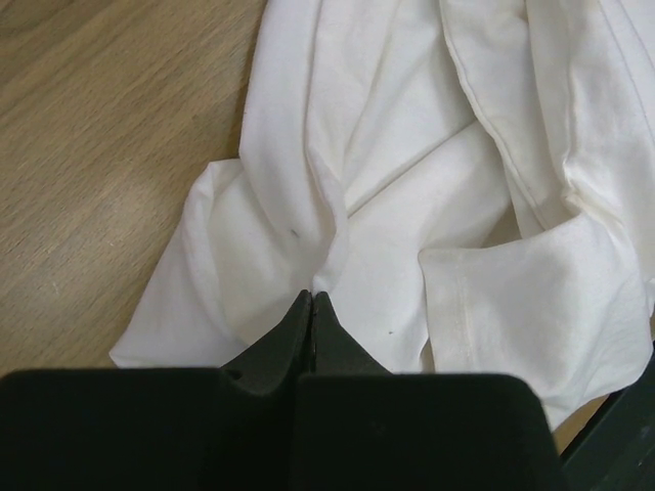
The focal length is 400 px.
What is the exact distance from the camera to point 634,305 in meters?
0.189

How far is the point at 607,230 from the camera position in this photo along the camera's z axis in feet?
0.568

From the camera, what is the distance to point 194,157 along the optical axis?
0.589ft

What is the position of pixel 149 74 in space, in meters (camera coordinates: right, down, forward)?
(-0.077, -0.075, 0.169)

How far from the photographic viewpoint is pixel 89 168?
167 mm

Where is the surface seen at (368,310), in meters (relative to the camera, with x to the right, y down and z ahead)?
(0.020, 0.031, 0.207)

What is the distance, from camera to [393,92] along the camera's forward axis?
0.195 m

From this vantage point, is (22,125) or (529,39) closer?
(22,125)

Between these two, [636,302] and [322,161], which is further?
[636,302]

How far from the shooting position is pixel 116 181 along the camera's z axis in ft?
0.560

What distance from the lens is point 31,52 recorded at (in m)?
0.154

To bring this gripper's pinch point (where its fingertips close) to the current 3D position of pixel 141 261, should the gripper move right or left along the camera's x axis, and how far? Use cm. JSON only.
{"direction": "left", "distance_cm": 7.8}

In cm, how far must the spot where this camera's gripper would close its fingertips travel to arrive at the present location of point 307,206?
4.2

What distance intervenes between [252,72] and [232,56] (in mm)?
20

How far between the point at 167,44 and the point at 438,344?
19.2cm

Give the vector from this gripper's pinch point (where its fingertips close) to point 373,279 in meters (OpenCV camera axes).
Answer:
(0.028, -0.004, 0.056)

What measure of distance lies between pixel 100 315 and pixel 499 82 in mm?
213

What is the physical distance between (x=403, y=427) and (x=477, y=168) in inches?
7.88

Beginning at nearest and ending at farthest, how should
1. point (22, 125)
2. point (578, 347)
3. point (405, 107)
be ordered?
1. point (22, 125)
2. point (578, 347)
3. point (405, 107)

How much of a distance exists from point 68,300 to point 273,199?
3.91 inches

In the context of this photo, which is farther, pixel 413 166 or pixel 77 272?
pixel 413 166

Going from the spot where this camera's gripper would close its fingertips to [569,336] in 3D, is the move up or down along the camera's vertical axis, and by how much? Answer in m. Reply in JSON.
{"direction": "down", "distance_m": 0.020}

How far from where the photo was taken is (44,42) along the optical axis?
0.155 meters

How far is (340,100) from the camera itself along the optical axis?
174 millimetres

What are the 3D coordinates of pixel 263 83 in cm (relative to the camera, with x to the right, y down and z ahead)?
(-2.8, -6.9, 16.6)

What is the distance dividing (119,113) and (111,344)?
102 millimetres

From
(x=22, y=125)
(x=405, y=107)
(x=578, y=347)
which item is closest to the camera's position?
(x=22, y=125)
